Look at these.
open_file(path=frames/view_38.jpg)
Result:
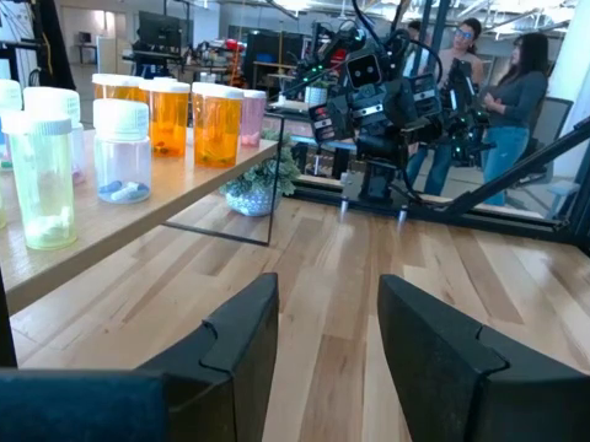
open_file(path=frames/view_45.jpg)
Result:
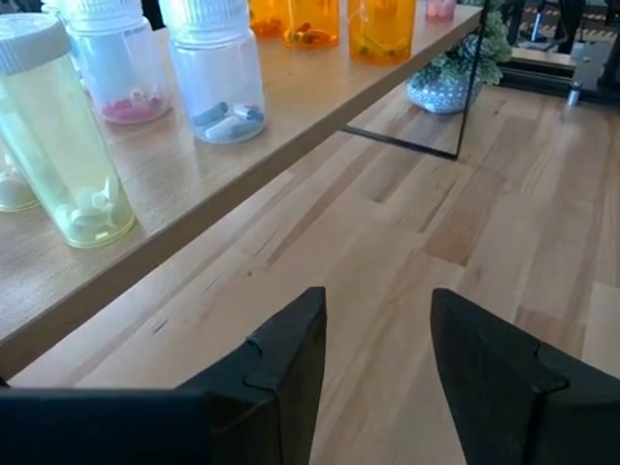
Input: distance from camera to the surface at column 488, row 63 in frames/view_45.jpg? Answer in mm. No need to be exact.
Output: 445 mm.
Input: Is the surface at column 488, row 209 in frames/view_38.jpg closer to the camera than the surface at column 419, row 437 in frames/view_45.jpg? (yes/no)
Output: No.
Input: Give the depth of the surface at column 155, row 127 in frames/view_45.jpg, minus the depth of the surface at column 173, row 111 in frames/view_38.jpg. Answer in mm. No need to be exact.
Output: -175 mm.
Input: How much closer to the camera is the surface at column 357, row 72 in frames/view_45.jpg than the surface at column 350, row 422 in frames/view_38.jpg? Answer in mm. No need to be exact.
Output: 52 mm.
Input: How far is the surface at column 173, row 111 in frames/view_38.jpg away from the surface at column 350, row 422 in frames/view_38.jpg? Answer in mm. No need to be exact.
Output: 311 mm.
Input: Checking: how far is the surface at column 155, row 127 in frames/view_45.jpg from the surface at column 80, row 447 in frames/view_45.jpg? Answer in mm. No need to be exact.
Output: 186 mm.
